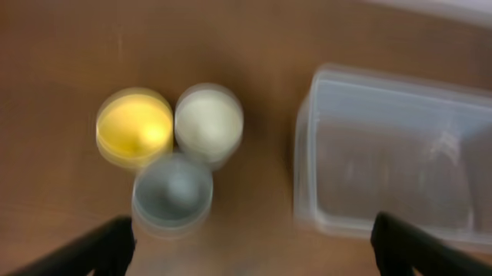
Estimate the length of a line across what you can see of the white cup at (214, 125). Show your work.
Real size ~ 8.5 cm
Opposite edges: (178, 100), (239, 143)
Size in pixels = sqrt((239 - 178)**2 + (143 - 100)**2) = 75 px
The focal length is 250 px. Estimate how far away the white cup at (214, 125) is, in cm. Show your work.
Distance = focal length * real size / size in pixels = 250 * 8.5 / 75 = 28.3 cm
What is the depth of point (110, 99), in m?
0.355
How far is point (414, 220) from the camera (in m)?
0.361
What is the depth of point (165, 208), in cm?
31.6
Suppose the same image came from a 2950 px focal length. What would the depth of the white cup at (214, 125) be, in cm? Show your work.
Distance = focal length * real size / size in pixels = 2950 * 8.5 / 75 = 334.3 cm
